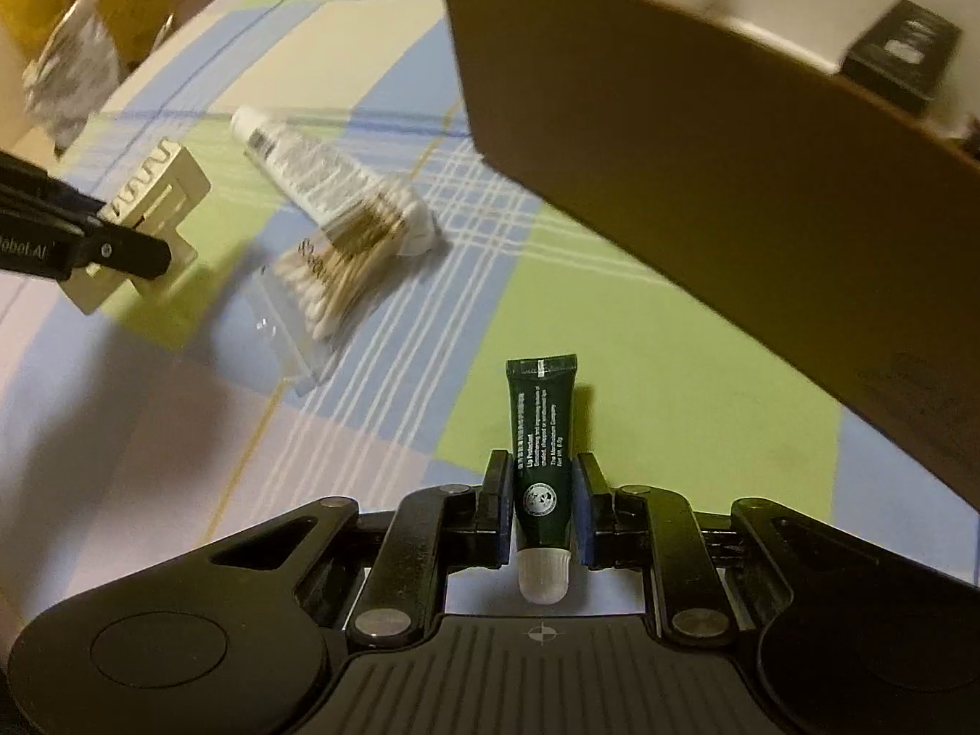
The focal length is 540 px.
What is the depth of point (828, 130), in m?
0.118
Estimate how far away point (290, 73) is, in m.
0.341
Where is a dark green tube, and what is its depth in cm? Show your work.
Location: (540, 382)
Edges: (541, 358), (555, 601)
Size in pixels = √((555 − 541)² + (601 − 358)²) = 243 px
Physical size ≈ 6.5 cm
Distance = focal length × physical size ÷ size in pixels = 540 × 6.5 ÷ 243 = 14.4 cm
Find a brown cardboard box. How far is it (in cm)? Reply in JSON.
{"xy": [649, 45], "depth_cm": 14.1}
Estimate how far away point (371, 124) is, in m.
0.295
